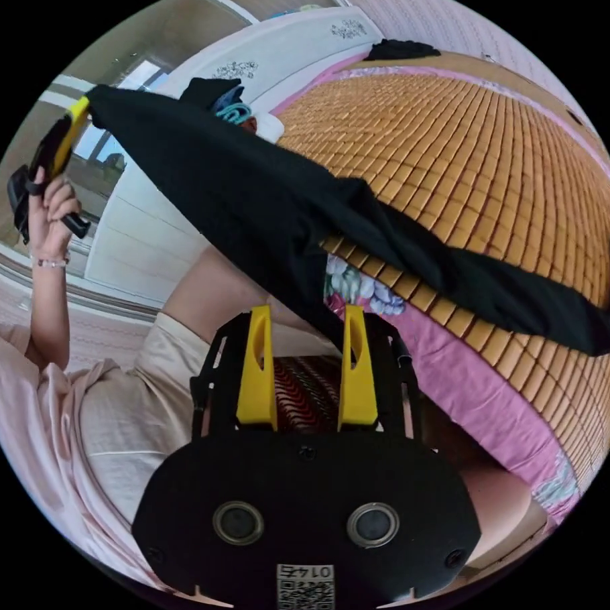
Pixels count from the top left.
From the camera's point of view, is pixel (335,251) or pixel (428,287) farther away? pixel (335,251)
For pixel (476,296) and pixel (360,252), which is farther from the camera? pixel (360,252)
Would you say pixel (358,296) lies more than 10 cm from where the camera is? yes
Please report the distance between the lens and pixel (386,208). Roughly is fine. approximately 20 cm
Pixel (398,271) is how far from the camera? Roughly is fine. approximately 19 cm
